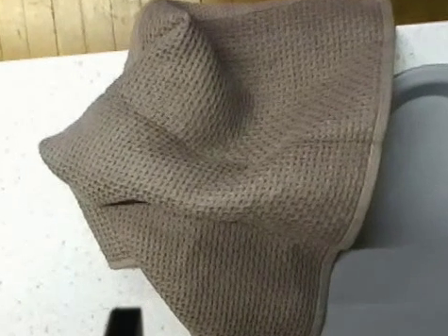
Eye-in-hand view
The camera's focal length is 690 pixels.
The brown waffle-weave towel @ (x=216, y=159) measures 20 cm across.
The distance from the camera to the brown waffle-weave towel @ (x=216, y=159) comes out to 45 cm.
